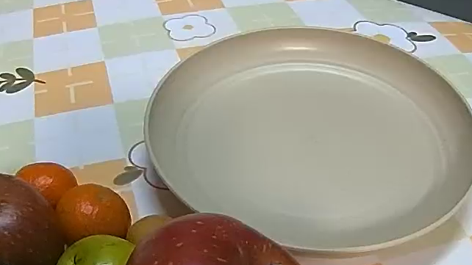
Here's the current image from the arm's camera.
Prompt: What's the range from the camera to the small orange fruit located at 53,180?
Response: approx. 10.9 inches

